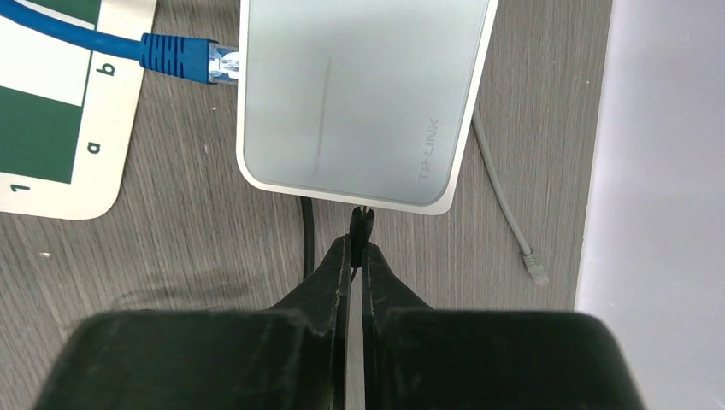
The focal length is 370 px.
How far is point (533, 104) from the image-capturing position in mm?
297

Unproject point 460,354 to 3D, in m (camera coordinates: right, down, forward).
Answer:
(0.008, 0.013, 0.032)

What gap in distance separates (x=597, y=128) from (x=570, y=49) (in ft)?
0.28

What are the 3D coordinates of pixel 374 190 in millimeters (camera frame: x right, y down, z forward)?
(3, -5, 118)

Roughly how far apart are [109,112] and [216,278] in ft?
0.34

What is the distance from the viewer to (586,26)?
30.2 centimetres

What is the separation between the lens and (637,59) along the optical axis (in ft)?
1.05

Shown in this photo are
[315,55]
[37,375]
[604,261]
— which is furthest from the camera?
[604,261]

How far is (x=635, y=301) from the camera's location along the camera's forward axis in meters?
0.36

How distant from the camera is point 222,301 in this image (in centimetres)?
22.4

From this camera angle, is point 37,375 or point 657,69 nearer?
point 37,375

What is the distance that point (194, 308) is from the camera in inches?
8.54

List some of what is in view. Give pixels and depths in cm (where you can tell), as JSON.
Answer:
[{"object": "thin grey cable", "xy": [504, 196]}, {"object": "blue cable", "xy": [184, 58]}, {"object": "small black plug", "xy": [363, 220], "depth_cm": 13.5}]

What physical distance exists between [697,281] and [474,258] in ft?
0.64

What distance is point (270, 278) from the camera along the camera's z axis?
0.767 feet

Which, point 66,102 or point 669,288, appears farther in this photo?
point 669,288

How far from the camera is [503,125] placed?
0.29 meters

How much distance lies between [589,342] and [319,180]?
94mm
